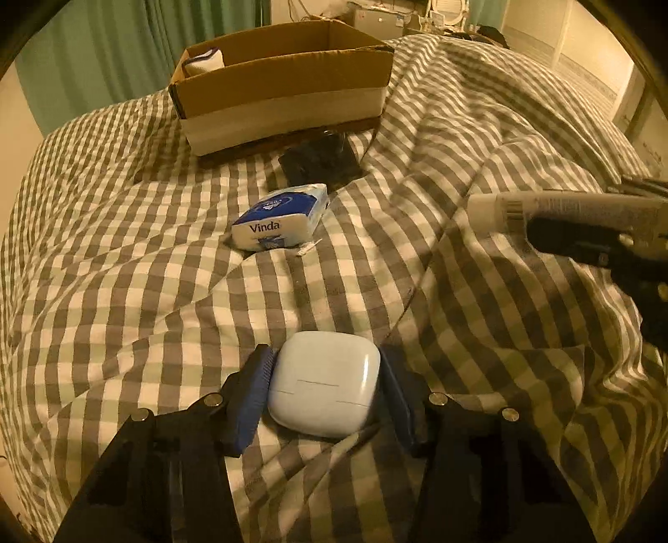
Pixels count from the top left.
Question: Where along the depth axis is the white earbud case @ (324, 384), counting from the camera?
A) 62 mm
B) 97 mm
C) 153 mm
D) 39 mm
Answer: B

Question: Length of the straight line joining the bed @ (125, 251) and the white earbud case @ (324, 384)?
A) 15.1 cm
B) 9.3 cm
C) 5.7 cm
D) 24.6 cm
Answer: A

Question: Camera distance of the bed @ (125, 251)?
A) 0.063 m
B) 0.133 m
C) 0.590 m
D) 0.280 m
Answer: B

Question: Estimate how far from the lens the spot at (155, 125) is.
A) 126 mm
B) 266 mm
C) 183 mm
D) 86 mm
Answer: B

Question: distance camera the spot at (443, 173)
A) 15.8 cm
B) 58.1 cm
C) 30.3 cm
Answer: A

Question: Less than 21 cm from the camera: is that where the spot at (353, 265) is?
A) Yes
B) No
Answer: A

